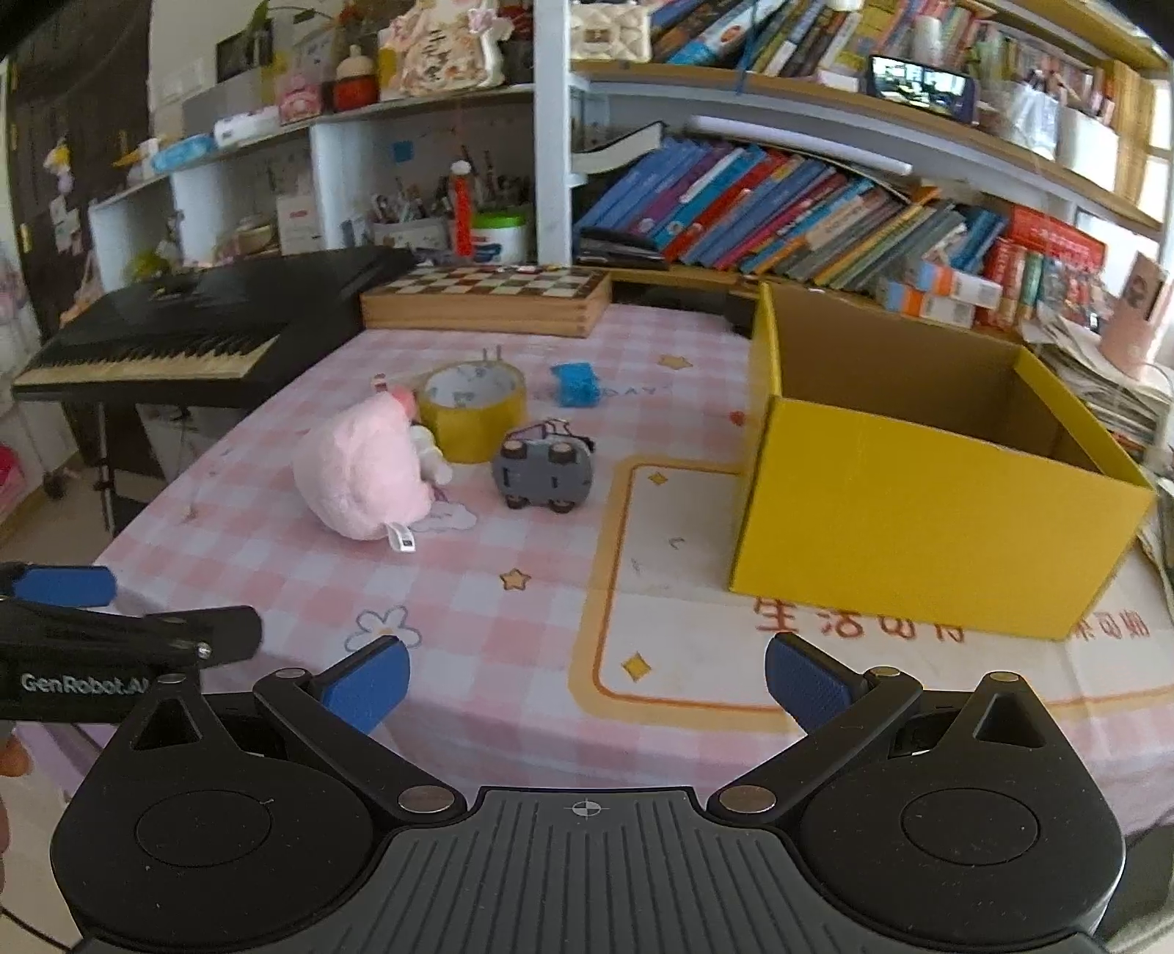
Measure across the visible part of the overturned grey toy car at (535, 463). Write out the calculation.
True size ~ 6.1 cm
Endpoints: (493, 460), (593, 469)
Size in pixels = sqrt((593 - 493)**2 + (469 - 460)**2) = 100 px
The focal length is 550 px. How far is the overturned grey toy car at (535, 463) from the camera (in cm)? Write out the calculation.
Depth = focal length * true size / size in pixels = 550 * 6.1 / 100 = 33.5 cm
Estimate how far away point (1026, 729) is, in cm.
6.1
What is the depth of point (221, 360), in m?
0.54
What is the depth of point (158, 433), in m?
1.11
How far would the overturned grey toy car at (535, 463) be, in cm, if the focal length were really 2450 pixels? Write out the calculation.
Depth = focal length * true size / size in pixels = 2450 * 6.1 / 100 = 149.4 cm
